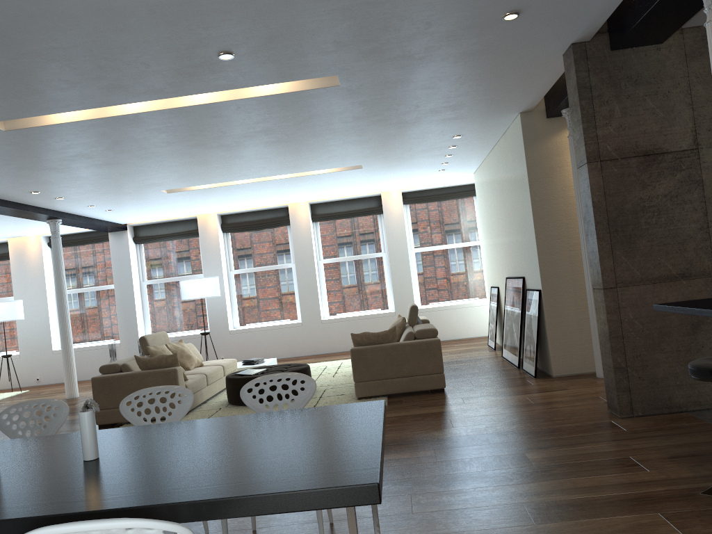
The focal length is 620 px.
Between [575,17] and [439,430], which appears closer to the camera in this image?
[575,17]

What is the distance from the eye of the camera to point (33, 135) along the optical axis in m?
5.70

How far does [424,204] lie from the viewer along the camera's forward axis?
12360 millimetres

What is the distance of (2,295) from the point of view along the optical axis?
506 inches

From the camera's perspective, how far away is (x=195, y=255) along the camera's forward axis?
1263cm

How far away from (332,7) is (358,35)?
0.50 meters

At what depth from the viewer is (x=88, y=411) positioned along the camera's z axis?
2378 millimetres

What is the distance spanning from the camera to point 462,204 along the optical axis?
12.3m

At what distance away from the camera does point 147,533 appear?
1423 millimetres

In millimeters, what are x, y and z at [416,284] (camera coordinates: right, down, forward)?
(1213, 340, 12295)

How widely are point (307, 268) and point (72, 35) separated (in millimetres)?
8495

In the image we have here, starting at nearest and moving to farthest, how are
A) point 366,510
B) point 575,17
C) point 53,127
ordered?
point 366,510
point 575,17
point 53,127

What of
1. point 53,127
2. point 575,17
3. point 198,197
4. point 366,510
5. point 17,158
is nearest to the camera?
point 366,510

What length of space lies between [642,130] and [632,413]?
2.23 m

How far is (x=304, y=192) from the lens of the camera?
1081 centimetres

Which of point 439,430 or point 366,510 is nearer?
point 366,510

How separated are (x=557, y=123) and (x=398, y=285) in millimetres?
5610

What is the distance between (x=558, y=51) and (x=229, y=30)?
2.74 m

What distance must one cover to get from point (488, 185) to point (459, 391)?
3.99 metres

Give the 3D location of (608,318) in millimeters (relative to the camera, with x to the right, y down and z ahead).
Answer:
(1985, 403, 4857)

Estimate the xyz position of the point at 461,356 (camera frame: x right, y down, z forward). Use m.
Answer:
(1.62, 1.38, 9.49)

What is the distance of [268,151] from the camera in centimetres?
744
